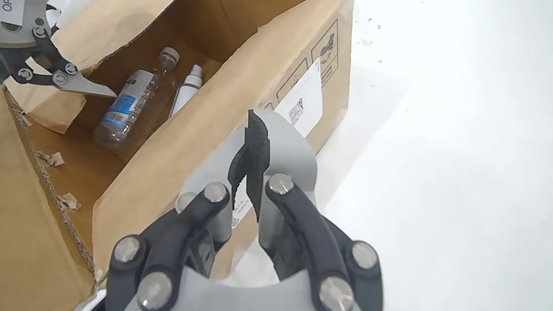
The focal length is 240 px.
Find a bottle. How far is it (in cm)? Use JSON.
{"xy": [132, 116], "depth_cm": 32.2}
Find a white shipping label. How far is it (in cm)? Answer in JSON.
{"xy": [300, 107], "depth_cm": 18.4}
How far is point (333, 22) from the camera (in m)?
0.16
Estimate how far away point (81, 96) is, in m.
0.26
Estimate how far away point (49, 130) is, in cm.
25.2
